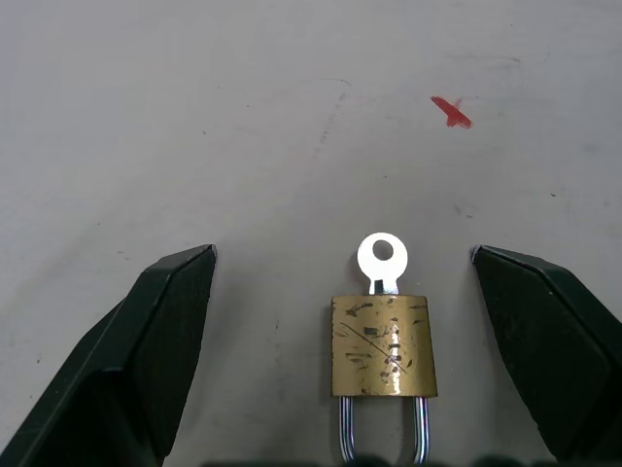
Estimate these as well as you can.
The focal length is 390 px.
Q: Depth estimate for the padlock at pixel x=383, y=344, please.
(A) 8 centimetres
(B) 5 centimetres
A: A
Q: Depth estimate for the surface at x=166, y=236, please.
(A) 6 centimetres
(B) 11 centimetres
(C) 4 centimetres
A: B
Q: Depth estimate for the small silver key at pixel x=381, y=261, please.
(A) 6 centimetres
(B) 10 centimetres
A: B
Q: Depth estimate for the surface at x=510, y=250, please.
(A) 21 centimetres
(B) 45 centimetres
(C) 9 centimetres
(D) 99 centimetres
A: C
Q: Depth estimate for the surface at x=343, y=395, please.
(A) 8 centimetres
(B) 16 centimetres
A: A
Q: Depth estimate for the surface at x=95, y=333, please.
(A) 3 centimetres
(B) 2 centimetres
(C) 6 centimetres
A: C
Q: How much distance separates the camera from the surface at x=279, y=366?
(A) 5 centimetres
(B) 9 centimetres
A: B
